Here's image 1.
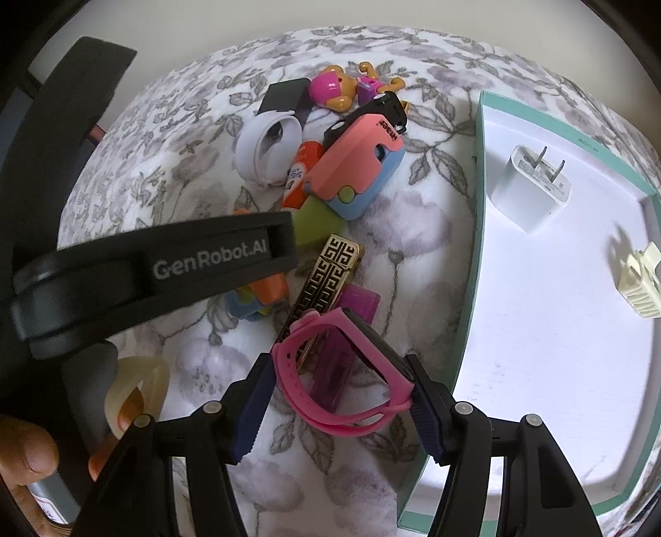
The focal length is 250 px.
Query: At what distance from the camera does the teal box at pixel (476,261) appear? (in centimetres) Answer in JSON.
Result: {"estimate_cm": 11.3}
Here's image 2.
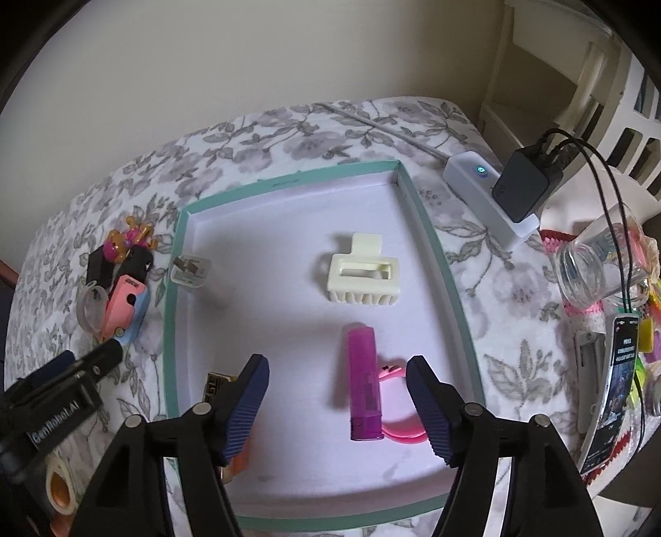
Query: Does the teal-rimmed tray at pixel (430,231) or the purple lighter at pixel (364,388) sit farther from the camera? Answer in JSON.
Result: {"estimate": "teal-rimmed tray"}
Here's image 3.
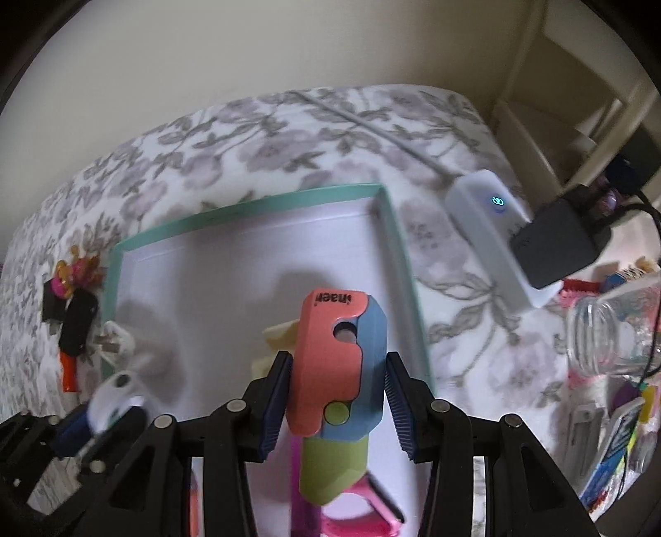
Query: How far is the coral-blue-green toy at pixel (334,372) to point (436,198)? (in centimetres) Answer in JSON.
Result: {"estimate_cm": 16.7}
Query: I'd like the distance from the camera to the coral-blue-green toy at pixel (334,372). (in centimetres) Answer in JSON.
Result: {"estimate_cm": 10.7}
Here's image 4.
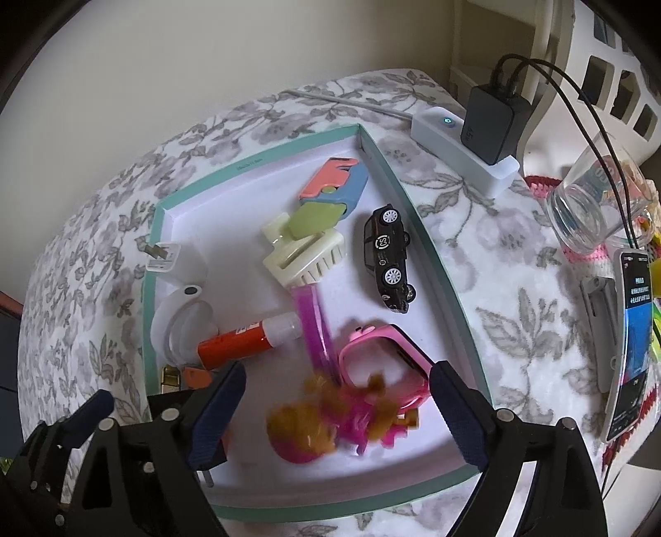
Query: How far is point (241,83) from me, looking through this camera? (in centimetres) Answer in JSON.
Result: {"estimate_cm": 30.2}
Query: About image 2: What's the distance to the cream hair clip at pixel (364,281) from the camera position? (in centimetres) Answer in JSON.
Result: {"estimate_cm": 17.5}
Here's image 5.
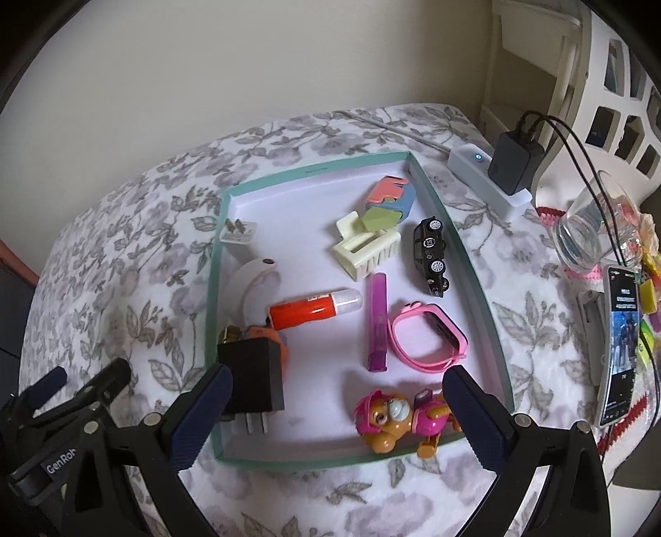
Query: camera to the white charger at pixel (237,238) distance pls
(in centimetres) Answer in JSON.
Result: {"estimate_cm": 22.1}
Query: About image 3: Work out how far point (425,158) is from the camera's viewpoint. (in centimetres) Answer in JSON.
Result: {"estimate_cm": 20.8}
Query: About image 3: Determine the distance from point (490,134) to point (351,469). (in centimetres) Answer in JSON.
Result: {"estimate_cm": 35.8}
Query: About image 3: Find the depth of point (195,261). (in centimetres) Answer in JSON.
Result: {"estimate_cm": 18.1}
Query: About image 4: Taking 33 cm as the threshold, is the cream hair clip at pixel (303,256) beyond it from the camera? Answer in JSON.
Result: {"estimate": false}
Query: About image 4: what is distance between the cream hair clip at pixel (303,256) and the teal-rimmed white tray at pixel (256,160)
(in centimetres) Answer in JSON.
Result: {"estimate_cm": 13.7}
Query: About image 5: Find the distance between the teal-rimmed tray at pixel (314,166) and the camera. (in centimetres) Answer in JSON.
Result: {"estimate_cm": 27.5}
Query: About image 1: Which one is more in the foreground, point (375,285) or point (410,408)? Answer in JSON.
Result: {"estimate": "point (410,408)"}
